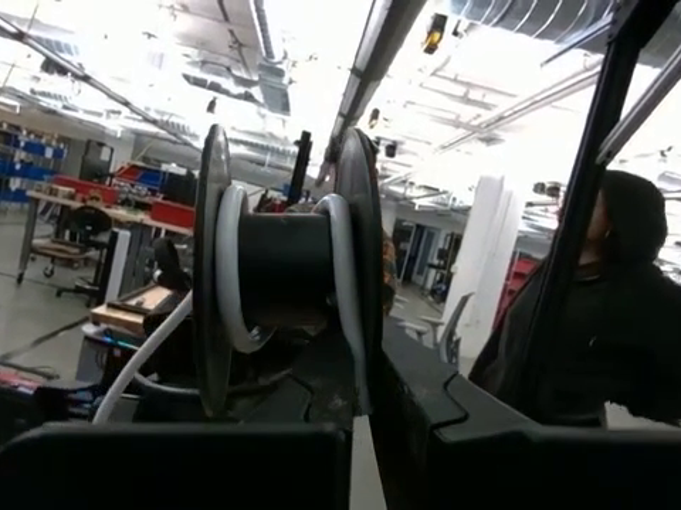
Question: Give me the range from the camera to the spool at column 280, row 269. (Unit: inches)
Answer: approximately 4.1 inches

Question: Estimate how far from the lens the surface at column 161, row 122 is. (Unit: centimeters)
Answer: approximately 497.2 centimeters

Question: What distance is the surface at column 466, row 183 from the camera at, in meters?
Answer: approximately 4.919 meters

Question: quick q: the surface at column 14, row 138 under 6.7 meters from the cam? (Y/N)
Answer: Y

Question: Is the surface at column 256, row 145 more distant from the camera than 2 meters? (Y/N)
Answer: Y

